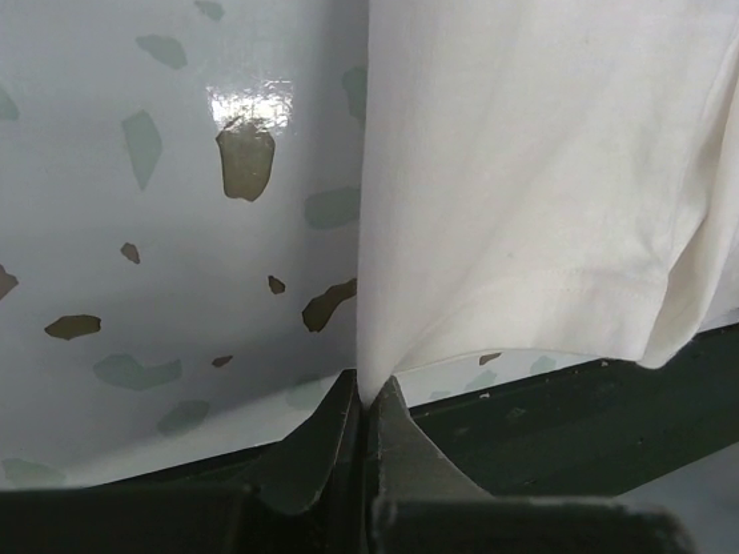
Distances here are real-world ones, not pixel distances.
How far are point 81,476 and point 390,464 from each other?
99 mm

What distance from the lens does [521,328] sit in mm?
176

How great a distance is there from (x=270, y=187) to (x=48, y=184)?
0.140 feet

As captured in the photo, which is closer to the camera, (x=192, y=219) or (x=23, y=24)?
(x=23, y=24)

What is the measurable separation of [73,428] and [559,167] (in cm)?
14.8

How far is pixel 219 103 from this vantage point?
107 millimetres

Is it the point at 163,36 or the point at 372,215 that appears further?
the point at 372,215

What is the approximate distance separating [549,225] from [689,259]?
0.262 feet

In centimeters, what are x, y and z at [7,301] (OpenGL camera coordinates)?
(-7.3, -0.5, -10.8)

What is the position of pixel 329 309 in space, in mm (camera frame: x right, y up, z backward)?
(-11, -9, -144)

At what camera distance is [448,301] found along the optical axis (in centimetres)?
15.8

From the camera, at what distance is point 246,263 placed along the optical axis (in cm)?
12.7

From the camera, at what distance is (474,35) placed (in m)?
0.12

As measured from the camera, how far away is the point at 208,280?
12.5 cm

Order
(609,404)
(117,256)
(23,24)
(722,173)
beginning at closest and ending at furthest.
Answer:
(23,24) → (117,256) → (722,173) → (609,404)

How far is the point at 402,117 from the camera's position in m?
0.12

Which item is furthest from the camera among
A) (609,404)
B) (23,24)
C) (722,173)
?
(609,404)

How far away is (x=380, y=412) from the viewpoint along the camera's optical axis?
0.11 m

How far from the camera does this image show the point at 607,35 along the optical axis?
0.14 metres

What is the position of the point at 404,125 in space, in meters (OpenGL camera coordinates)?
(0.008, 0.036, -0.123)

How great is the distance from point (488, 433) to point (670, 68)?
5.64 inches

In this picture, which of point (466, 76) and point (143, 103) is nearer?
point (143, 103)

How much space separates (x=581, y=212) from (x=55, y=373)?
0.497ft
